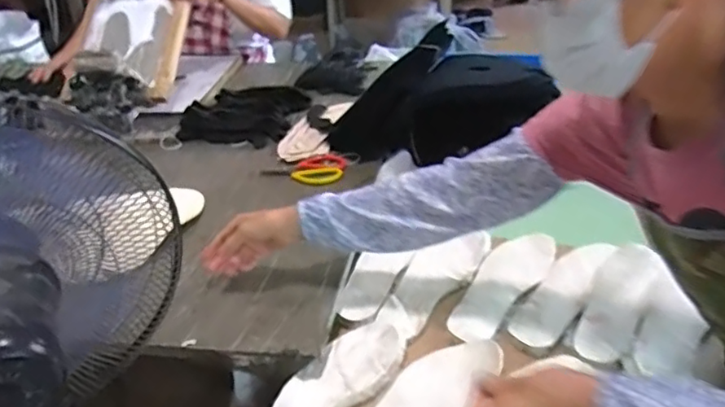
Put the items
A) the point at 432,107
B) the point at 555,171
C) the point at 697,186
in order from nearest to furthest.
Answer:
the point at 697,186, the point at 555,171, the point at 432,107

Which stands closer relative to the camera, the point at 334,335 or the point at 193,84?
the point at 334,335

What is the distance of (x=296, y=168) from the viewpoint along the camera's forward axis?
122.9cm

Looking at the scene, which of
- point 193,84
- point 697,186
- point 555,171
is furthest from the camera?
point 193,84

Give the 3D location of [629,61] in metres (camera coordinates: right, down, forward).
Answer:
(0.233, -0.124, 0.527)

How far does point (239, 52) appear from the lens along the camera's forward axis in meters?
1.849

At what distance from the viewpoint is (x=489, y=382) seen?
0.529 meters

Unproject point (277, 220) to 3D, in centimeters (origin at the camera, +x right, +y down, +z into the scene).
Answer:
(-12.4, 2.4, 87.8)

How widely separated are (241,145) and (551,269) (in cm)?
74.2

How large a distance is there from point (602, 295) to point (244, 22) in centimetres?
129.0

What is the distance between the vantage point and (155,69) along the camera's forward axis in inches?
59.73

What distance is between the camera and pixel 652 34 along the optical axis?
512 millimetres

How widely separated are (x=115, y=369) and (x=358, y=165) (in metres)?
0.624

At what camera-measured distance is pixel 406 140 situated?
1242 mm

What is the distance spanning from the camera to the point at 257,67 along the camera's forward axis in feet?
6.167

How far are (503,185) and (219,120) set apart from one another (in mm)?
835

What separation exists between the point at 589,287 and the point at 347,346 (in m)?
0.366

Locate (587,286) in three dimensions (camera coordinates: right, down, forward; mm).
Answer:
(332, 123, 890)

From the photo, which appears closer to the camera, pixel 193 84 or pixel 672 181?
pixel 672 181

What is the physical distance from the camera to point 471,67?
120.5 centimetres

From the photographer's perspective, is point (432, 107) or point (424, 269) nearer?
point (424, 269)

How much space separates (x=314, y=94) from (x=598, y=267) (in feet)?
2.940

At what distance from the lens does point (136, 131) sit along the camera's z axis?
1.448m
